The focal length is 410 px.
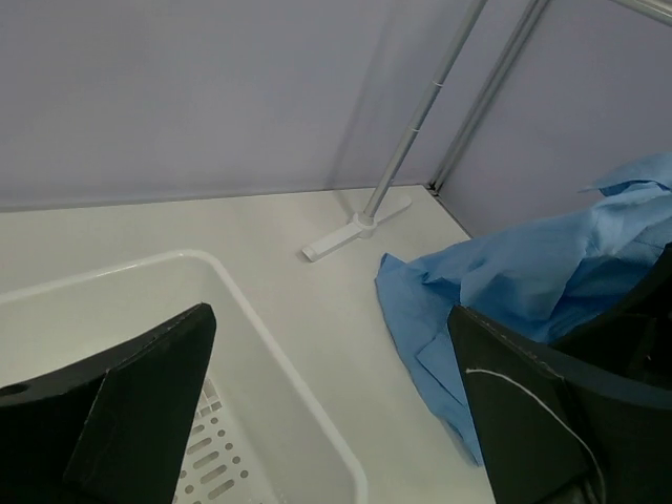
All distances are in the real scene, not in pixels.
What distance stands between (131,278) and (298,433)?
249 mm

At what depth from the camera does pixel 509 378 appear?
0.324 ft

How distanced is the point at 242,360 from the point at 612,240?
42.4cm

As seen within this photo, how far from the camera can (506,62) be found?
94.2 cm

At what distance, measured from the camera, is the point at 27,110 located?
22.83 inches

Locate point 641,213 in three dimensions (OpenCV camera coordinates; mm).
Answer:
(321, -45, 428)

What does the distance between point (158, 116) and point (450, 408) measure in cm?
67.0

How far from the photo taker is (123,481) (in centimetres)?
8.6

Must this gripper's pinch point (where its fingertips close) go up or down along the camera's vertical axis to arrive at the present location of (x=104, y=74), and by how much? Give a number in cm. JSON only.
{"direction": "up", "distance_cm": 28.5}

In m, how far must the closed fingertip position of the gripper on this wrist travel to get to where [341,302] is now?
0.585

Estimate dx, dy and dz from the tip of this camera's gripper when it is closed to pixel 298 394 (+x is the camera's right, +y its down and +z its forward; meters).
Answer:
(-0.037, 0.118, 0.257)

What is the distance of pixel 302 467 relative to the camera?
424 mm

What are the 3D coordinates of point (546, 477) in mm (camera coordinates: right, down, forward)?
(42, 45, 82)

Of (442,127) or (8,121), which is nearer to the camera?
(8,121)

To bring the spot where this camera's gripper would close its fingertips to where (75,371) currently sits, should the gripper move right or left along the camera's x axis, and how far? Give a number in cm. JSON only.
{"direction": "left", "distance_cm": 5.2}

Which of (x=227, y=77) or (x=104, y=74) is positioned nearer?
(x=104, y=74)

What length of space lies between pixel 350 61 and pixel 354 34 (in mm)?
50

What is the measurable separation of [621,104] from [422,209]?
45.4 cm

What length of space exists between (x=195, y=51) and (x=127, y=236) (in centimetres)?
31.9

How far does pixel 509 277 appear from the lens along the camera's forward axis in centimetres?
50.0

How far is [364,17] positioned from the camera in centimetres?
71.6

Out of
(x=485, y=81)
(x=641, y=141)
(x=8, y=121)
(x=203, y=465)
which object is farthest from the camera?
(x=485, y=81)

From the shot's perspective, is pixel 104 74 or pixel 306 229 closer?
pixel 104 74

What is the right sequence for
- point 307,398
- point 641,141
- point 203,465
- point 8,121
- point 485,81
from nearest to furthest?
point 307,398 < point 203,465 < point 8,121 < point 641,141 < point 485,81

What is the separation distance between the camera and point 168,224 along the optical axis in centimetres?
73.6

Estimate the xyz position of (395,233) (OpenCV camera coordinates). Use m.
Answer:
(0.131, -0.050, 0.928)

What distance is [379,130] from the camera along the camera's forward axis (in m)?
0.939
